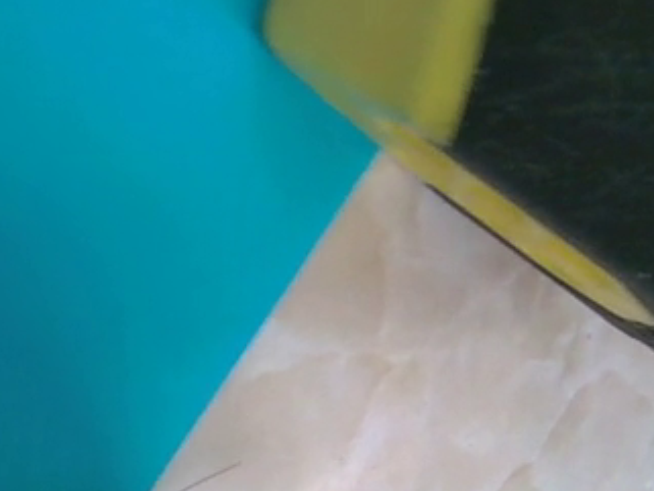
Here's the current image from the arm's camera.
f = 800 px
Camera distance of the point at (196, 88)? Use millimetres. No need to be exact. Number only.

107

Going by depth from the camera, is the point at (351, 216) the nearer one relative to the point at (502, 90)? Answer yes or no.

no

For this image, is the camera closer to the point at (137, 229) or not, when compared with the point at (545, 298)? Answer yes or no.

yes

What is the depth value of the point at (634, 404)? Use millimetres. No need to be exact. Number only.

191

Now find how far the point at (502, 90) is from the point at (634, 404). Use millimetres. No need to be exact. Number only.

140

